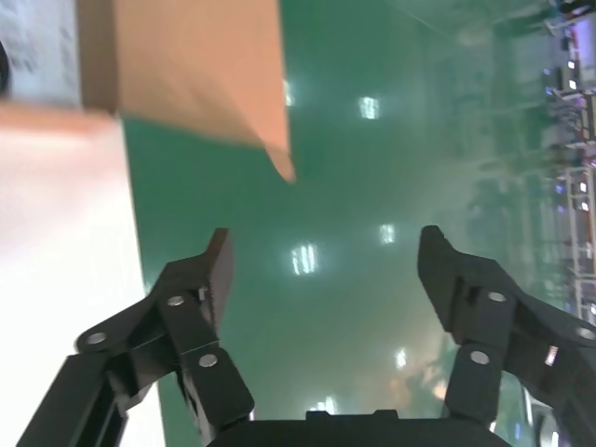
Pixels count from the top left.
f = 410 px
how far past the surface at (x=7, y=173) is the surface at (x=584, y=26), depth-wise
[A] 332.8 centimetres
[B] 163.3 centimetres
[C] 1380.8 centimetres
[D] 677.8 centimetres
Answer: [A]
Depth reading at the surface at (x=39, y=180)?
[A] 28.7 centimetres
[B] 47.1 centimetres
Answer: [A]
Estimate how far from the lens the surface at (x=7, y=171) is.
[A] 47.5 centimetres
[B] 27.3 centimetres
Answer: [B]
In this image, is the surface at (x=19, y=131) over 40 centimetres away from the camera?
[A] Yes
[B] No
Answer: [B]
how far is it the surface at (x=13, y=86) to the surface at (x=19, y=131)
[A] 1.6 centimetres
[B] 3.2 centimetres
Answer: [B]
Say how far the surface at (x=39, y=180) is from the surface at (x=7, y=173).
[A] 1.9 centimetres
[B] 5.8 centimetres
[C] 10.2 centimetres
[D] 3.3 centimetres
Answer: [A]
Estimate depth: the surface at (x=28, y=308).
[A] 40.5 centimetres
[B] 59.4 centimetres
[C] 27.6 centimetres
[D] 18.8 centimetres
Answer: [C]
